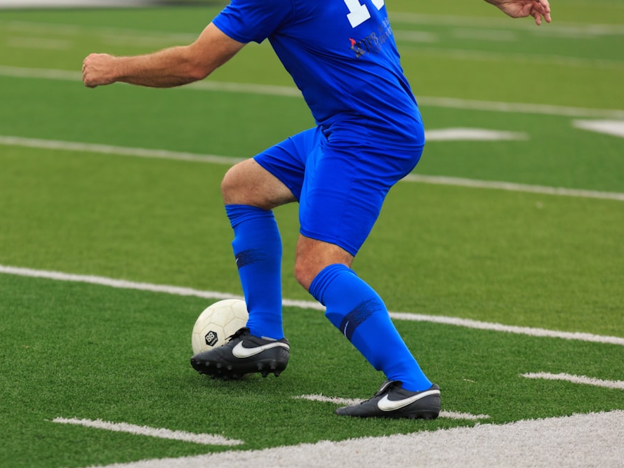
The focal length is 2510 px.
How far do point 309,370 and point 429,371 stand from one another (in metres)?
0.52

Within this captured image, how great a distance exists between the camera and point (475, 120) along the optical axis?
27204 millimetres

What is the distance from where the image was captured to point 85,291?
13319 mm

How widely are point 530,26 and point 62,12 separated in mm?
10117

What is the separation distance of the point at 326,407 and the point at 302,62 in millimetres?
1299

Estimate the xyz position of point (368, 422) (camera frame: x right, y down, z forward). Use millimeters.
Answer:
(204, 676, 8977)

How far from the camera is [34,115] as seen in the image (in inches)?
1027

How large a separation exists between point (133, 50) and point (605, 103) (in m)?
10.9

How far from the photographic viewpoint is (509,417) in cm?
925

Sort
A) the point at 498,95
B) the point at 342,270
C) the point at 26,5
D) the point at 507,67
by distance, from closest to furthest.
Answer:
the point at 342,270
the point at 498,95
the point at 507,67
the point at 26,5

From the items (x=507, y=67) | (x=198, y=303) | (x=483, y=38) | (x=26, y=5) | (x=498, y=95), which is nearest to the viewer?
(x=198, y=303)

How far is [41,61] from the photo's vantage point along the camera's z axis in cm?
3572

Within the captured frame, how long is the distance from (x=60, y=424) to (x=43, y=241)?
7.06 m

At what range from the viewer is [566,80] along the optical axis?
34659 millimetres

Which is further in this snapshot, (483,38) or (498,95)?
(483,38)

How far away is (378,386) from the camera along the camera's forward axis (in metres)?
10.1

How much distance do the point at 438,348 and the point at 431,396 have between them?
2459 millimetres

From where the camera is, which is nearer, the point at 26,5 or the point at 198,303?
the point at 198,303

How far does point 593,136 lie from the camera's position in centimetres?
2494

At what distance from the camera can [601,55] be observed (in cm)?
4178

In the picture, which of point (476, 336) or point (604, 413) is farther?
point (476, 336)

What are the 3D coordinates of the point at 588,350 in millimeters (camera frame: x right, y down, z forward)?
(1268, 534, 11493)

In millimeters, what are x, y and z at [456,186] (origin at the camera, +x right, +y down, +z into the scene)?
(1163, -384, 20173)
